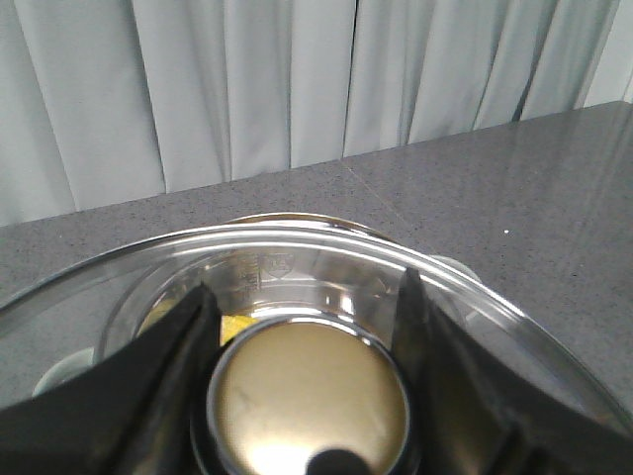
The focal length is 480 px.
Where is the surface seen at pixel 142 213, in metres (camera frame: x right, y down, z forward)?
(-0.230, -0.003, 0.642)

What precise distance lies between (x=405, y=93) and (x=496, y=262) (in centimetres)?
32.9

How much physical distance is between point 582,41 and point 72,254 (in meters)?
0.907

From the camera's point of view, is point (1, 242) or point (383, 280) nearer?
point (383, 280)

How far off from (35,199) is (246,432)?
62.4cm

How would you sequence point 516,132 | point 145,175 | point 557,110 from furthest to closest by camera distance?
1. point 557,110
2. point 516,132
3. point 145,175

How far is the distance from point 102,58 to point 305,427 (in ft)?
1.853

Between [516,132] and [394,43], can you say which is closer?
[394,43]

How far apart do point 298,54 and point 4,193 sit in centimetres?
40.5

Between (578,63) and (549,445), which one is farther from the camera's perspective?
(578,63)

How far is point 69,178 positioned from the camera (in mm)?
610

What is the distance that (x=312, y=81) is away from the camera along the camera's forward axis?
2.252 ft

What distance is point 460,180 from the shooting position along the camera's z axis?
73.9 cm

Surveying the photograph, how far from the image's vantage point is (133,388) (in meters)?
0.074

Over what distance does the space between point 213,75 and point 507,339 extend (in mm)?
546

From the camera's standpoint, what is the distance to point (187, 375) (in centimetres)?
9.0

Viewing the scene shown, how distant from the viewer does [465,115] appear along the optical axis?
85.7 centimetres

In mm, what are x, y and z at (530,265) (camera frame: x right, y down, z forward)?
(252, 59, 576)

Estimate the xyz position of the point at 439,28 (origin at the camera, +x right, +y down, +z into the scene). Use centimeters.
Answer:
(18.1, -27.8, 72.3)

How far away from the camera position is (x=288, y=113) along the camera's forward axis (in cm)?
71.1

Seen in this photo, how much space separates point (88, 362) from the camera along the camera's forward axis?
370 mm

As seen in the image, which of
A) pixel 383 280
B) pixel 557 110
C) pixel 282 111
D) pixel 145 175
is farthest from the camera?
pixel 557 110

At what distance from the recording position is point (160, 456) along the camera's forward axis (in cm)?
7.8
